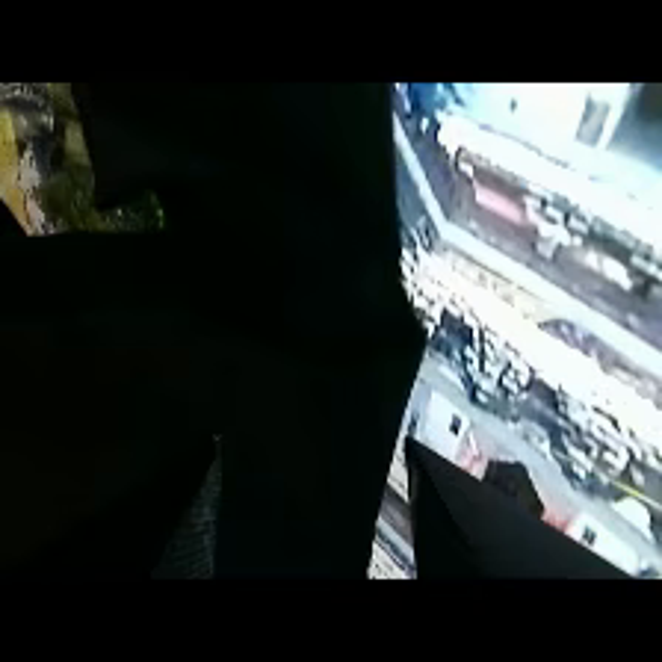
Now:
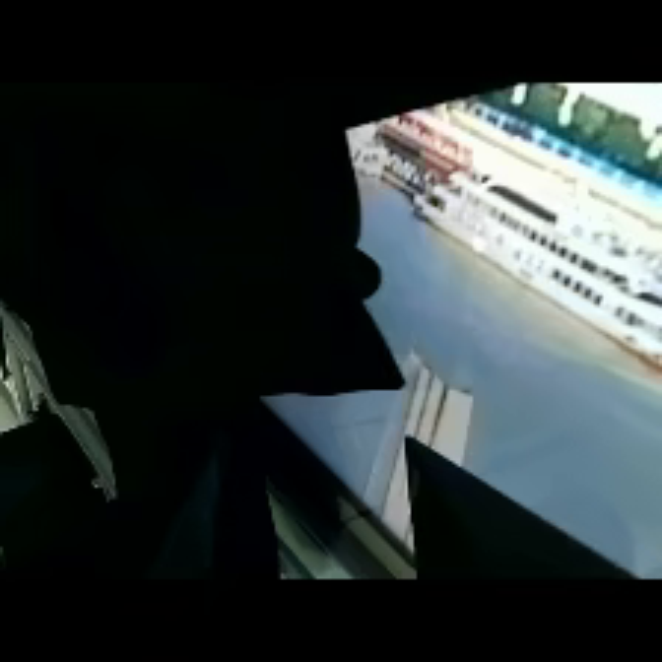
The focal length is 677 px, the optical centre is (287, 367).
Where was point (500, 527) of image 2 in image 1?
on the gripper
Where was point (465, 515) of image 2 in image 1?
on the gripper
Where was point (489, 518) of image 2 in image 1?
on the gripper
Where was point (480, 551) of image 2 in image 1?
on the gripper
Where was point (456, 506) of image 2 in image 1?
on the gripper
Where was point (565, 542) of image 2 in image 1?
on the gripper
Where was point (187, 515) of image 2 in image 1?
on the gripper
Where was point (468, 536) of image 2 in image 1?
on the gripper
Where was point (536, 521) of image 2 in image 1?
on the gripper
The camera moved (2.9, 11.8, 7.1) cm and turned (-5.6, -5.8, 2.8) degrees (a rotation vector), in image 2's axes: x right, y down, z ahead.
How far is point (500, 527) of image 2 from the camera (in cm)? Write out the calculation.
Same point in image 1: it moves with the camera, so can't triangulate
Depth by eye ≈ 11.8 cm
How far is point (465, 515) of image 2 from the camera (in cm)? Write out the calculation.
Same point in image 1: it moves with the camera, so can't triangulate
Depth by eye ≈ 12.4 cm
